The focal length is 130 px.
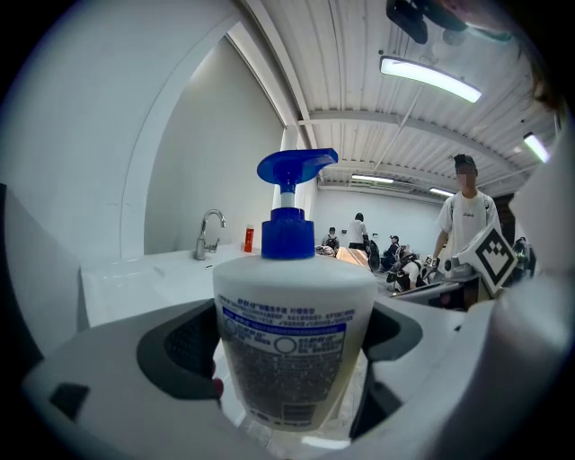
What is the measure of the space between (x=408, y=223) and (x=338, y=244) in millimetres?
2827

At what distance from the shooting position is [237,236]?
3.857 ft

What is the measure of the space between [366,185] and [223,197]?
462.2cm

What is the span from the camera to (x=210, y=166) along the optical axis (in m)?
0.788

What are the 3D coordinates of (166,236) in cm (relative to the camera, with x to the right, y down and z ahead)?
(-63.9, 3.5, 57.4)

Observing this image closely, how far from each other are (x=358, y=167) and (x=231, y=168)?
337.8 cm

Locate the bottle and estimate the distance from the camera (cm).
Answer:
[293, 340], 5.2 cm

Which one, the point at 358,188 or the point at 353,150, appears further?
the point at 358,188

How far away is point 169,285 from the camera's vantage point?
331 mm

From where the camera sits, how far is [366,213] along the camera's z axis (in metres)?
4.234

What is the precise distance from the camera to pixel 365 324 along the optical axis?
0.206 ft

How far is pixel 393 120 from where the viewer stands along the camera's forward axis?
1.395 metres

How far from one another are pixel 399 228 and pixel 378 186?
1637 mm

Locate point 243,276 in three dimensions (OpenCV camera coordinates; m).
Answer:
(-0.021, 0.022, 0.062)

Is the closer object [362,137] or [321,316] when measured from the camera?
[321,316]

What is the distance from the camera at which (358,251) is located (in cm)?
257.5

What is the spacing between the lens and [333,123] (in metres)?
2.021

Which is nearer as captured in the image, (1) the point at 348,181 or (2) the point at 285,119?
(2) the point at 285,119
